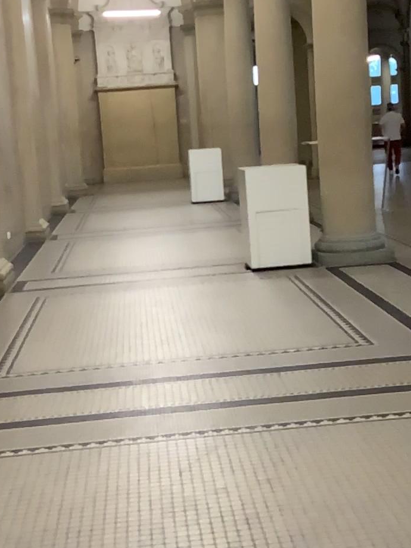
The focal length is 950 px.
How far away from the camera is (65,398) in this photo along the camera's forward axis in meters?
4.92

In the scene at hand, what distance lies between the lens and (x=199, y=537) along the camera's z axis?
134 inches

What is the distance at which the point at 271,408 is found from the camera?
4755mm

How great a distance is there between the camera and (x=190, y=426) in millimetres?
4605

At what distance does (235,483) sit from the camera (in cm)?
387

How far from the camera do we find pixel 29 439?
456cm

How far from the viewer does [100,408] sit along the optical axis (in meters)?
4.82
